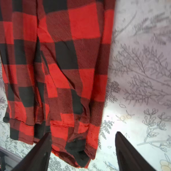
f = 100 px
* **gripper move toward the shirt at (x=58, y=66):** 3.8 cm left, 4.0 cm up, 8.9 cm forward
